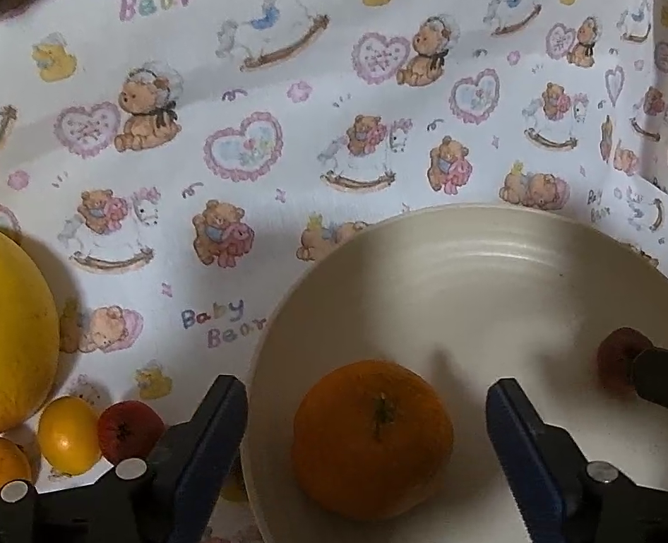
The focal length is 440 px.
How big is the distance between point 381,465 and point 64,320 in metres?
0.17

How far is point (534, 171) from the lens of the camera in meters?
0.25

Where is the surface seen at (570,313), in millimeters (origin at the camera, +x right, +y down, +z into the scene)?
(107, 19, 175)

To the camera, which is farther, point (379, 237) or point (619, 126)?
point (619, 126)

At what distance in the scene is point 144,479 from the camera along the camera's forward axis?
0.231ft

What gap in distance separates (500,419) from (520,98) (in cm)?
20.5

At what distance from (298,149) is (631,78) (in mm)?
262

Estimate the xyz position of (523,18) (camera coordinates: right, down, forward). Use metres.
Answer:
(0.103, -0.141, 0.194)

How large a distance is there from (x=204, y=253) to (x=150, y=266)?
1.10 inches

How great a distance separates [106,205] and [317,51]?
115 mm

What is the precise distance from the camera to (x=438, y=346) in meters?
0.17

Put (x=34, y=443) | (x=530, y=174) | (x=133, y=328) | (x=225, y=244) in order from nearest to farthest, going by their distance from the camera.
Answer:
(x=34, y=443)
(x=133, y=328)
(x=225, y=244)
(x=530, y=174)

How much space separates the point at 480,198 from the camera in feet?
0.82

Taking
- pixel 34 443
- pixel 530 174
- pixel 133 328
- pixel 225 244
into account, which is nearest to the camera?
pixel 34 443

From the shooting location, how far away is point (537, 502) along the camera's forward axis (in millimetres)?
72

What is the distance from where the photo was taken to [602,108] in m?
0.24

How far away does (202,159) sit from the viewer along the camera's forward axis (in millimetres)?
183

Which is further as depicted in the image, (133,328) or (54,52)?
(133,328)

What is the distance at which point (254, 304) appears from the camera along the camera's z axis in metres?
0.20

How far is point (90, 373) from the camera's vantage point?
17.4 centimetres

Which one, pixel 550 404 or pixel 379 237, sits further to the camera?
pixel 379 237

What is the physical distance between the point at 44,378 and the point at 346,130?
0.578 feet

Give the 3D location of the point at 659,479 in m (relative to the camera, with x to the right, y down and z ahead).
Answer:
(0.128, 0.084, 0.122)
